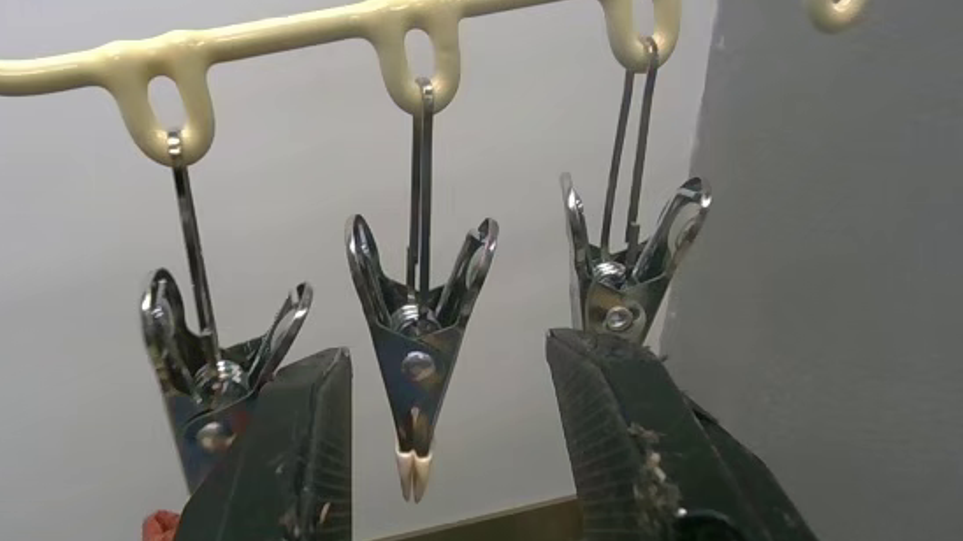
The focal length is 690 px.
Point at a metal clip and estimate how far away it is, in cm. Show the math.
Location: (419, 322)
Edges: (352, 271), (473, 306)
Size in pixels = sqrt((473 - 352)**2 + (306 - 271)**2) = 126 px
Actual size ~ 2.9 cm
Depth = focal length * actual size / size in pixels = 690 * 2.9 / 126 = 15.9 cm
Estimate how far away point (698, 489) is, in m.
0.07
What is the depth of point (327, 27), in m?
0.14
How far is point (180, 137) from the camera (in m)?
0.14
